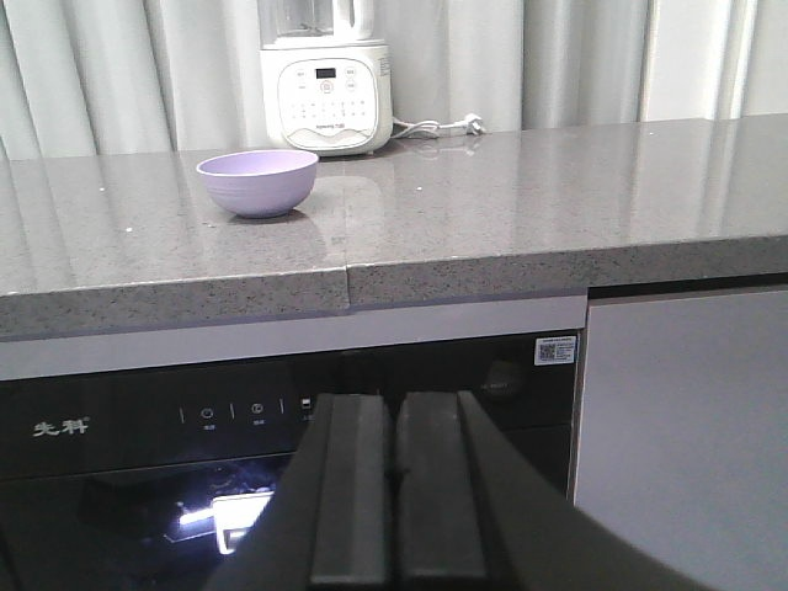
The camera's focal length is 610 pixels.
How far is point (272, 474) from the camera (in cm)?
62.4
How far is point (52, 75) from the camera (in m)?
1.055
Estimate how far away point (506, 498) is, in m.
0.081
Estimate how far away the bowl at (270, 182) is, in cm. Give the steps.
Physical size ≈ 11.5 cm
Edge pixels: (206, 187), (314, 180)
Size in pixels = √((314 − 206)² + (187 − 180)²) = 108 px
Depth = focal length × physical size ÷ size in pixels = 610 × 11.5 ÷ 108 = 65.0 cm
